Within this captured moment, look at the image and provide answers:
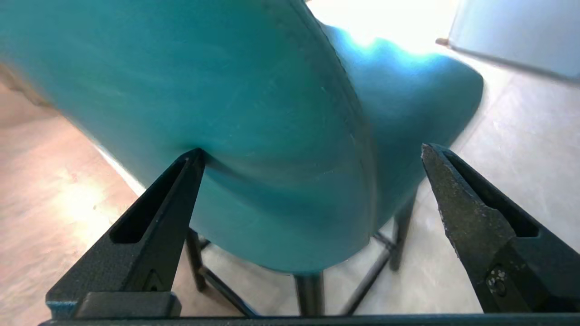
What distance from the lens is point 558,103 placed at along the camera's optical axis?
132.5 centimetres

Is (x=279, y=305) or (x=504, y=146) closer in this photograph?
(x=279, y=305)

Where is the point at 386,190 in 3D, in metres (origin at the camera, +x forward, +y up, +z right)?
(0.248, -0.023, 0.082)

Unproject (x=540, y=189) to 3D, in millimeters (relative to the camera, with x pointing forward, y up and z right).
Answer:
(980, -86, 854)

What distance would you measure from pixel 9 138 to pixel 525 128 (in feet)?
7.566

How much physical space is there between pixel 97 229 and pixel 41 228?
0.202 meters

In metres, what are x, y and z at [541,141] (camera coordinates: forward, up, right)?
(1.154, 0.092, 1.010)

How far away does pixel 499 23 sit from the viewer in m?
1.401

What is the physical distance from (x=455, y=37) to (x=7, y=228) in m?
2.164

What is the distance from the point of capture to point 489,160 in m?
1.093

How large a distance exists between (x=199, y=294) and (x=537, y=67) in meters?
1.769

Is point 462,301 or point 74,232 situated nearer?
point 462,301

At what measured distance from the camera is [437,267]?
0.801m

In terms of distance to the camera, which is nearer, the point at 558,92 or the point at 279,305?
the point at 279,305

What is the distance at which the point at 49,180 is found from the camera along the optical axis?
3.676ft

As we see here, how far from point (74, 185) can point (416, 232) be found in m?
1.230

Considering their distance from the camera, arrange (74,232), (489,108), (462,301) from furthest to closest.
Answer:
(489,108) → (74,232) → (462,301)

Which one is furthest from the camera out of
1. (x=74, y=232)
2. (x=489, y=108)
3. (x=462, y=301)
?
(x=489, y=108)

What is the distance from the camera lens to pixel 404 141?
0.818ft

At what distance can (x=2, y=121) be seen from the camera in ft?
4.712

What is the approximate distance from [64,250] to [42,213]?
22.1cm

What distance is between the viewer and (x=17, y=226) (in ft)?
3.177

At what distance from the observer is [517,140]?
1166 millimetres
